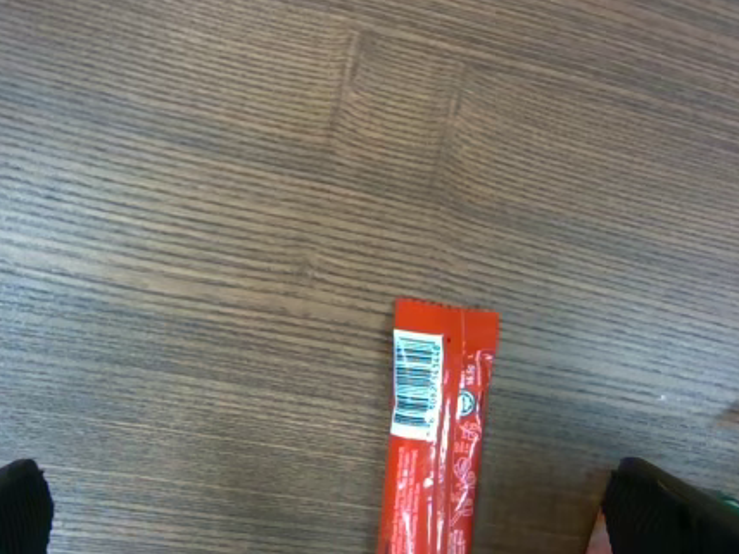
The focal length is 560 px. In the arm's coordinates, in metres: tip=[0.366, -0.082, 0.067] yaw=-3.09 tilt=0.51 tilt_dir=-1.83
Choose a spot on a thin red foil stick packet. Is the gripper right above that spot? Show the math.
Thin red foil stick packet: pixel (446, 335)
Going straight down, the gripper lands at: (284, 409)
Error right in the image ≈ 0.050 m
Error up in the image ≈ 0.023 m
Image right, in the arm's axes = (cos(yaw), sin(yaw)) = (cos(-3.09), sin(-3.09)) = (-0.999, -0.052)
Image up, in the arm's axes = (-sin(yaw), cos(yaw)) = (0.052, -0.999)
Move = error right × image right + error up × image up = 0.050 × (-0.999, -0.052) + 0.023 × (0.052, -0.999) = (-0.049, -0.026) m
Goal = tip + move = (0.366, -0.082) + (-0.049, -0.026) = (0.317, -0.108) m
Distance to move = √((-0.049)² + (-0.026)²) = 0.055 m
Lined up (within 0.02 m)? 0.055 ≥ 0.02, so no
